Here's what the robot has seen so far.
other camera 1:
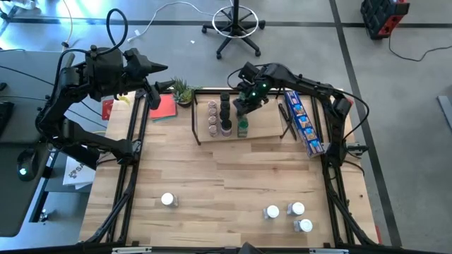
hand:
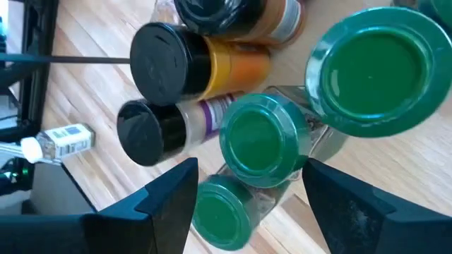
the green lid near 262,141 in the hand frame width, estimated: 39 mm
